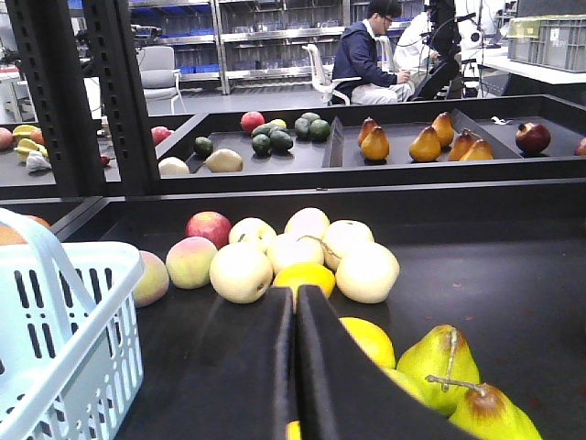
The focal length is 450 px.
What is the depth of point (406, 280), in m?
0.65
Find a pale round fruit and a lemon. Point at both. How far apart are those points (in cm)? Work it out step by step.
Pale round fruit: pixel (240, 271), depth ≈ 59.5 cm
Lemon: pixel (304, 276), depth ≈ 57.9 cm
Difference in the image plane ≈ 8.4 cm
Depth difference = 59.5 - 57.9 = 1.6 cm
Total distance = √(difference in the image plane² + depth difference²) = √(8.4² + 1.6²) = 8.6 cm
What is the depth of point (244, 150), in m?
1.36
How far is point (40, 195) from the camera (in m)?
0.97
